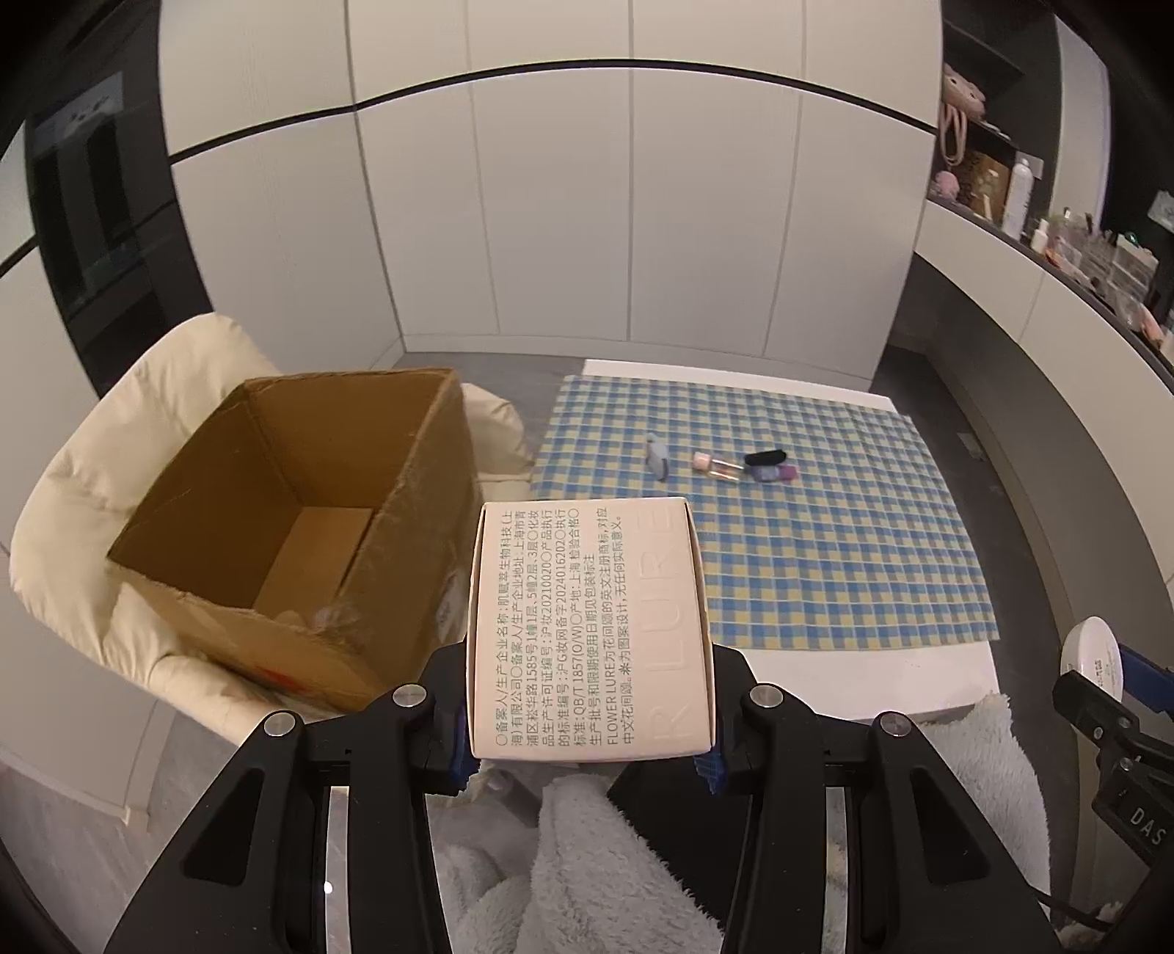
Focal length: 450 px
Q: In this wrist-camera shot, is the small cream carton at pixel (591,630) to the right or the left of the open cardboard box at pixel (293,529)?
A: Right.
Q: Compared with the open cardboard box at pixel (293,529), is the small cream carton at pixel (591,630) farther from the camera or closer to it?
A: Closer.
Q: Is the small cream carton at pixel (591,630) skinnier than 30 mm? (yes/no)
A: No.
